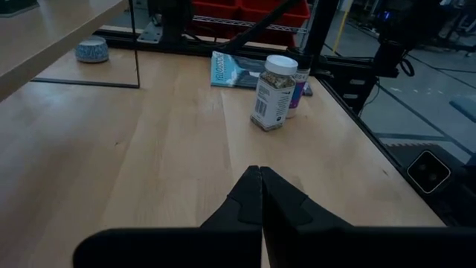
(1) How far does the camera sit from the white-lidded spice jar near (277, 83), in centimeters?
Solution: 34cm.
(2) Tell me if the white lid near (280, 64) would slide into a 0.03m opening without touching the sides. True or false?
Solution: False.
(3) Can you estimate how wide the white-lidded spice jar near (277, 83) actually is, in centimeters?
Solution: 5cm.
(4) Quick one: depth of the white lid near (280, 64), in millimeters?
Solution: 328mm.
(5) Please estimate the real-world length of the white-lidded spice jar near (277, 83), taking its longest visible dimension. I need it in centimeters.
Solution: 11cm.
